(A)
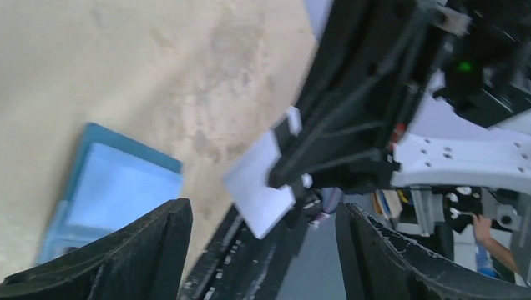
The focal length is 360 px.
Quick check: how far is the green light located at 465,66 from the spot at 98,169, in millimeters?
288

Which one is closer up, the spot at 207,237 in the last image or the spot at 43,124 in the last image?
spot at 43,124 in the last image

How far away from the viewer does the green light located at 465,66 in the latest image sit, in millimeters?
275

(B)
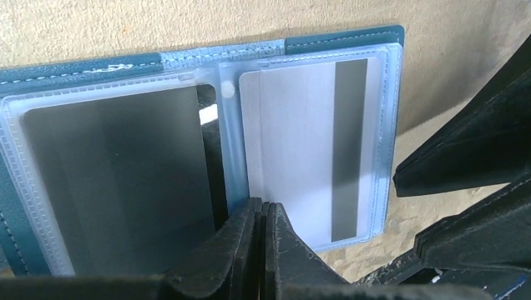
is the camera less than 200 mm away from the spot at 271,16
Yes

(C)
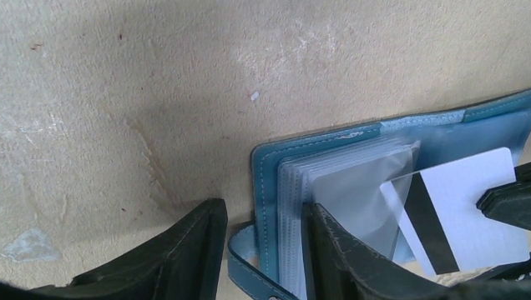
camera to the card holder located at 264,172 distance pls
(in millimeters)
146

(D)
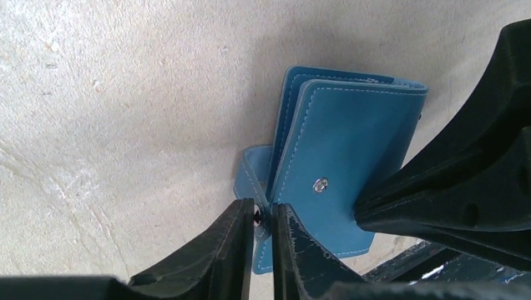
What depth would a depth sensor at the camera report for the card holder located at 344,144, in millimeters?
162

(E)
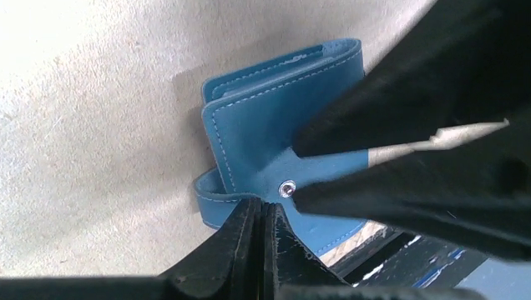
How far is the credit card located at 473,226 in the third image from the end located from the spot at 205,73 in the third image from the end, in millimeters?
142

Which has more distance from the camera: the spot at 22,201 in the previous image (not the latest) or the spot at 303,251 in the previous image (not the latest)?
spot at 22,201 in the previous image (not the latest)

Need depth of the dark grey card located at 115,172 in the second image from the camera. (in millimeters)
118

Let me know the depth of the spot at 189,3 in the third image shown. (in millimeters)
106

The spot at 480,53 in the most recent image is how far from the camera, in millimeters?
89

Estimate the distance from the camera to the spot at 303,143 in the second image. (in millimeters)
142

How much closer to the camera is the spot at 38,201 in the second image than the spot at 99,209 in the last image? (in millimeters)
37

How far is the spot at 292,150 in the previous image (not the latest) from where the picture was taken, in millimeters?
155

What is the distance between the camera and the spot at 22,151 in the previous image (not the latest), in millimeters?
152

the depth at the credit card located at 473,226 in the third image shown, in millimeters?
167

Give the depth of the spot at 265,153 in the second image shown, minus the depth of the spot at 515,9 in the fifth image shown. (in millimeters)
62

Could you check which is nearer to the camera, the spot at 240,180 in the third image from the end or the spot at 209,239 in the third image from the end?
spot at 209,239 in the third image from the end

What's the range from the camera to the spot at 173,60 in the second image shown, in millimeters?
119

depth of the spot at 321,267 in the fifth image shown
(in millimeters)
80

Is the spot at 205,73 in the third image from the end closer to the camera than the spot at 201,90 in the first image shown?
Yes

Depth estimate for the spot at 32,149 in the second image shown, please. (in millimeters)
108

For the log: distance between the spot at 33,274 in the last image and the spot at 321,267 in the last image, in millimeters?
130

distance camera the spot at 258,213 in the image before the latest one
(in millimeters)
167

